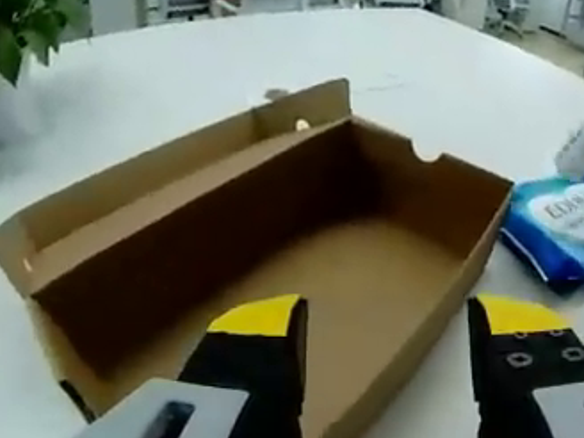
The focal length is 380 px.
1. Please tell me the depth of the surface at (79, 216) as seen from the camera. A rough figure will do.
34 cm
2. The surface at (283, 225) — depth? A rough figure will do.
32 cm
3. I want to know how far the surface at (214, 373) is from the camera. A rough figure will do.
8 cm
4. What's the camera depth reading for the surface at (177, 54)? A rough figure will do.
72 cm
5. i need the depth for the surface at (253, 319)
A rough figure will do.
10 cm
